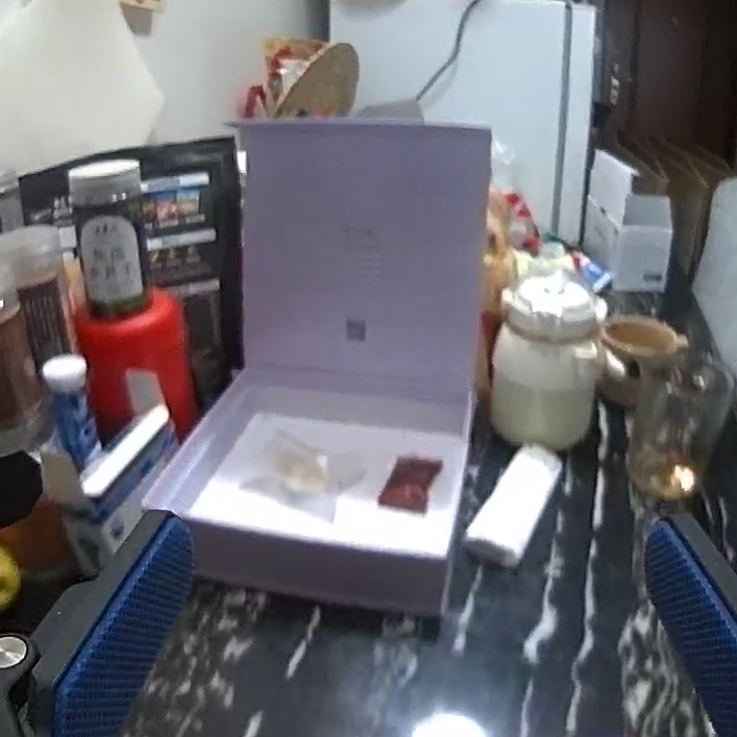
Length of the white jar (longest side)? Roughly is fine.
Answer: 0.15m.
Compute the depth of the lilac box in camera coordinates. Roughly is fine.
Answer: 0.55m.
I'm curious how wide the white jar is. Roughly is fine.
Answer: 0.09m.
